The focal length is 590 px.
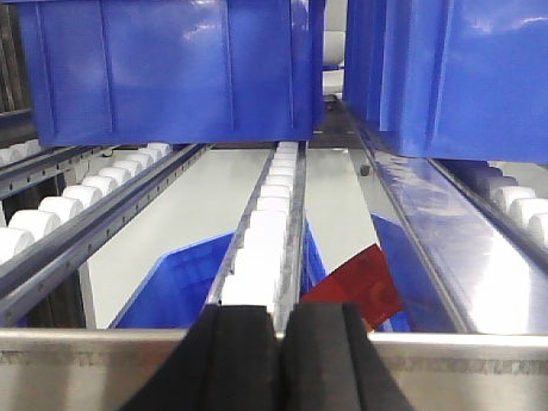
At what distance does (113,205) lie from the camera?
1.508ft

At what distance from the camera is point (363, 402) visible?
3.24 inches

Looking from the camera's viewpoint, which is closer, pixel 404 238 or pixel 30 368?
pixel 30 368

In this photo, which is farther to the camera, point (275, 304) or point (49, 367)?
point (275, 304)

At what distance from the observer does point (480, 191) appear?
424 millimetres

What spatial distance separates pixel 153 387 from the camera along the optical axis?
0.277ft

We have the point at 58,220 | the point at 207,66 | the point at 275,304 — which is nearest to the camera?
the point at 275,304

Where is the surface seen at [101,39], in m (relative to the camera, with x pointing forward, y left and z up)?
(0.630, 0.187, 0.180)

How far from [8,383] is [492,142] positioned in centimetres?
36.2

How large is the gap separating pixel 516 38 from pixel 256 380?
378mm

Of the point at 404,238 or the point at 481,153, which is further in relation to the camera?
the point at 481,153

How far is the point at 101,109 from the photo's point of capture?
65.6 cm

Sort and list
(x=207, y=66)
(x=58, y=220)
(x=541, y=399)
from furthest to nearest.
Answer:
(x=207, y=66)
(x=58, y=220)
(x=541, y=399)

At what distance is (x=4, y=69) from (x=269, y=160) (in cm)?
45.7

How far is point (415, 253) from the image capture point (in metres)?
0.274

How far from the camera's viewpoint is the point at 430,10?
39.0 centimetres

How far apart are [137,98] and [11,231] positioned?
329 millimetres

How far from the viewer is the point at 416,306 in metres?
0.265

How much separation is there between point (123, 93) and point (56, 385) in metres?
0.523

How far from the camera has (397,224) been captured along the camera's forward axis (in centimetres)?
31.9

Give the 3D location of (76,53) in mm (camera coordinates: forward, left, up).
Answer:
(621, 210, 163)

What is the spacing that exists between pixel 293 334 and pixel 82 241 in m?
0.316

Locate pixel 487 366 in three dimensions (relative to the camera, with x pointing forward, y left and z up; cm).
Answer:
(15.2, -5.4, -4.0)
